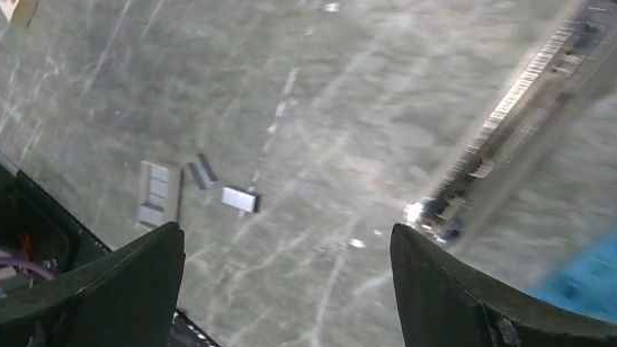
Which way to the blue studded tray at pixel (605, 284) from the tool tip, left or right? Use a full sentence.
The blue studded tray at pixel (605, 284) lies to the gripper's right.

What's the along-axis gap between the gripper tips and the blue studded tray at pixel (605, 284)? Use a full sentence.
The forward distance from the fingertips along the approach axis to the blue studded tray at pixel (605, 284) is 0.006 metres.

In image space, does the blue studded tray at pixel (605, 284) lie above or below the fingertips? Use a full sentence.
In the shot, the blue studded tray at pixel (605, 284) is below the fingertips.

